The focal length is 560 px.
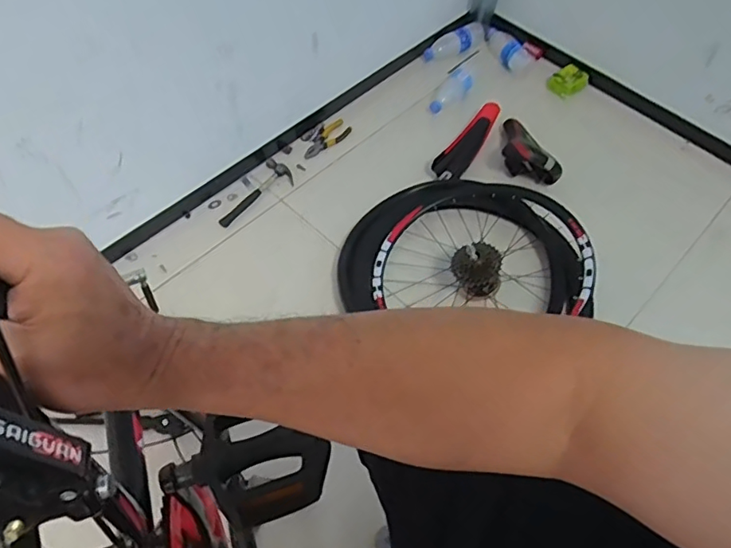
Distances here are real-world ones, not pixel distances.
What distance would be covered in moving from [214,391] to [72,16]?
2.795 ft

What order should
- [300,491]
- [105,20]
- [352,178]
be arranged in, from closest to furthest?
[300,491] → [105,20] → [352,178]

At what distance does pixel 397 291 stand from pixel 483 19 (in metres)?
0.87

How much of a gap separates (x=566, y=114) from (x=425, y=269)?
0.67 metres

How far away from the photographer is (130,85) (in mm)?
1024

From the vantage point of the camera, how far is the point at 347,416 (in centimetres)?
29.3

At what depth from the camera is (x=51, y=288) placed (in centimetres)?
24.8

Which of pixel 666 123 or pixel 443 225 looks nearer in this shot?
pixel 443 225

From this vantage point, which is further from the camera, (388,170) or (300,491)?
(388,170)

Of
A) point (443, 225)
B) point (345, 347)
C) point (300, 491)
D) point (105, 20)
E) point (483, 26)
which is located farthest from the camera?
point (483, 26)

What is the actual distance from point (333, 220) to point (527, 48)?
0.74 meters

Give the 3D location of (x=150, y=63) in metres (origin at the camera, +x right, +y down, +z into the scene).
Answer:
(-0.395, -0.388, 1.026)

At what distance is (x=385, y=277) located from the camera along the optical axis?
1.23 meters

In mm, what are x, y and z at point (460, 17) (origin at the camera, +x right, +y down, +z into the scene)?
(273, -734, 1596)

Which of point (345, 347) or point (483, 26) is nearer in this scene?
point (345, 347)

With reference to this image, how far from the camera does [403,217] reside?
1299 millimetres

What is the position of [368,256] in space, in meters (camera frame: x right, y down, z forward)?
(0.006, -0.040, 1.241)

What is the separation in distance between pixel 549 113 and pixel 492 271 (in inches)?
26.47

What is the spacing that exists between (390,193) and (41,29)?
80.4cm

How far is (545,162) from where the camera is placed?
1.29 metres

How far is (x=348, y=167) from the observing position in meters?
1.41

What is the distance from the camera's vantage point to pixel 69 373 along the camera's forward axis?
0.846 feet

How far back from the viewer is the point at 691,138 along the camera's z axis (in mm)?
1410
